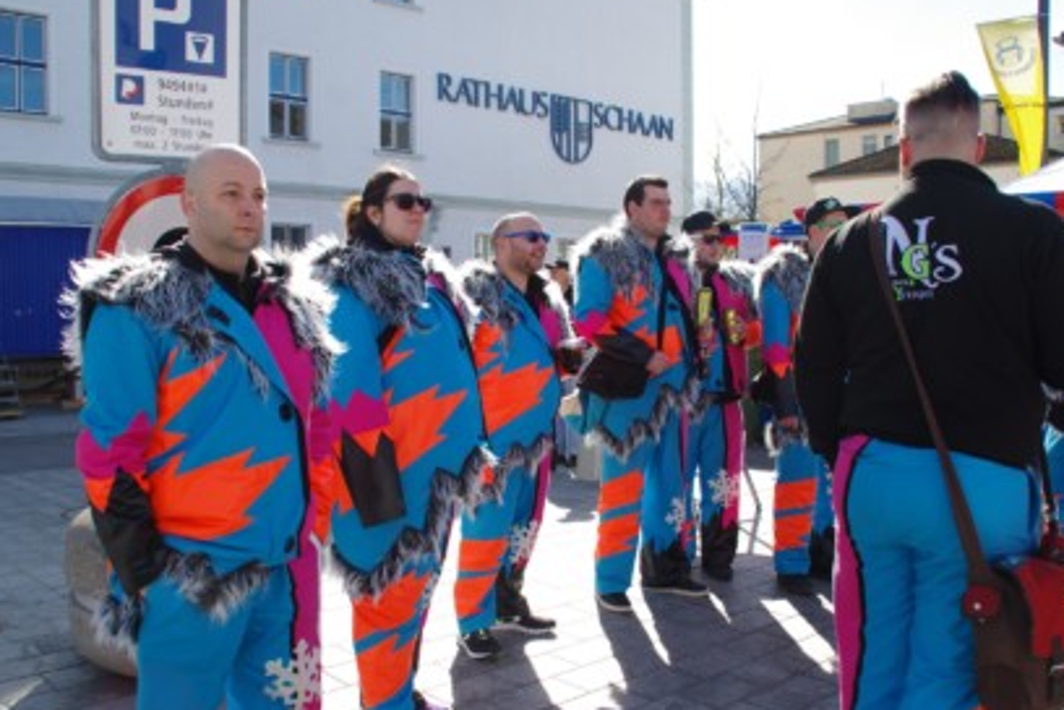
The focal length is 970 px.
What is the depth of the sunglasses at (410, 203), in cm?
287.4
